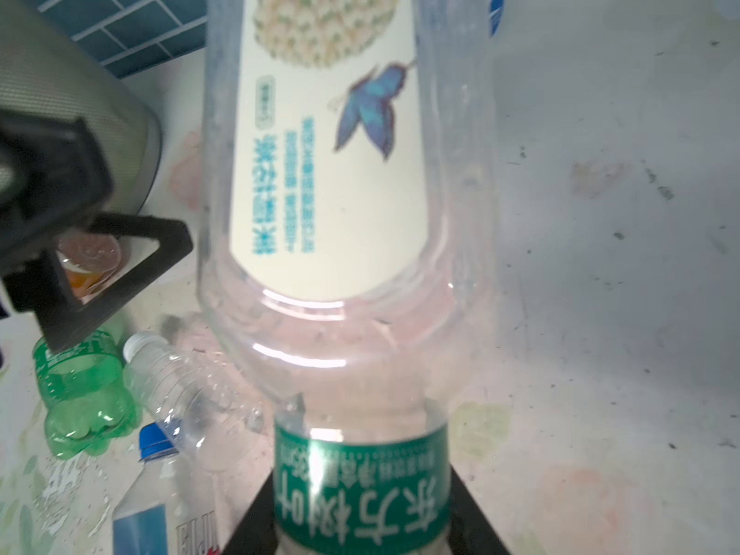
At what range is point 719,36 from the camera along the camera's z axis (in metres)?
0.20

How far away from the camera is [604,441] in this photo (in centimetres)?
16.9

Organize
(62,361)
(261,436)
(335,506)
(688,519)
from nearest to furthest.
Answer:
1. (335,506)
2. (688,519)
3. (261,436)
4. (62,361)

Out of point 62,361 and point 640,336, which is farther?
point 62,361

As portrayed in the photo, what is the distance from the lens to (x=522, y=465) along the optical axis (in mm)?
178

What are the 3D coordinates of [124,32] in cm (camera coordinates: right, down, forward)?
(-35.5, -33.0, 45.2)

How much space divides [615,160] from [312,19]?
0.21 metres

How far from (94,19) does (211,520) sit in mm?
613

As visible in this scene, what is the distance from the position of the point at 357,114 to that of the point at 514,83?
0.23 m

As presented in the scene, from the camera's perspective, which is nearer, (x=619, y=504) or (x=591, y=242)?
(x=619, y=504)

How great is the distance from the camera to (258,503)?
0.06m

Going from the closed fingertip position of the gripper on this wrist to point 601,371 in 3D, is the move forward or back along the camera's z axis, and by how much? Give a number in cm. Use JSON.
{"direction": "forward", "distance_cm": 8.5}

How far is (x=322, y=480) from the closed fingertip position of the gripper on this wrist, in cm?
4.8

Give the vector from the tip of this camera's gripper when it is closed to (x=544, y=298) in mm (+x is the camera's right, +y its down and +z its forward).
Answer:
(111, -42, 105)

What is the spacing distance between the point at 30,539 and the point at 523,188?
0.57 m

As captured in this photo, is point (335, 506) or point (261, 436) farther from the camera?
point (261, 436)

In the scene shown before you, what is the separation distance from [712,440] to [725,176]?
13.2cm

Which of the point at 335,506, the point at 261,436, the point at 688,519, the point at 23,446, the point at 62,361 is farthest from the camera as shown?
the point at 23,446

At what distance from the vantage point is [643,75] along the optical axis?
0.21 metres

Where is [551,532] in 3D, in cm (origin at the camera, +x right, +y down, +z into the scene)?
(9.7, 12.8, 16.6)

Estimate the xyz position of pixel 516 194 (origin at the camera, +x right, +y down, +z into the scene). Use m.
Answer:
(0.099, -0.053, 0.219)

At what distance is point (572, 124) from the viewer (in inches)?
8.58

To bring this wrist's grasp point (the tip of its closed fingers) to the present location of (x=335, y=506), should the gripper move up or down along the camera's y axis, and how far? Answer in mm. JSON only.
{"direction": "up", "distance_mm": 20}

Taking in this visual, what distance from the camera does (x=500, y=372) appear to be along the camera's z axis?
0.19 metres

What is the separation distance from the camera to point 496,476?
0.18 metres

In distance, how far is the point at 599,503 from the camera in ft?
0.53

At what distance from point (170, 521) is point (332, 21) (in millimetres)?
286
